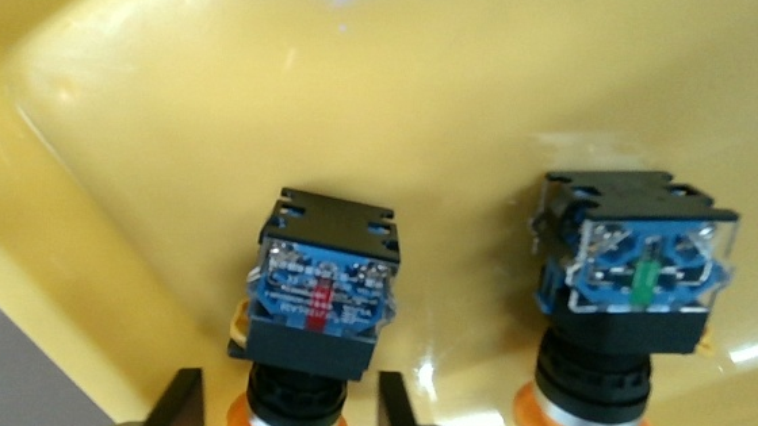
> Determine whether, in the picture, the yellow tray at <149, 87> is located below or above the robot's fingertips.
Above
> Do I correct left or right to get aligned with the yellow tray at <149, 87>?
Left
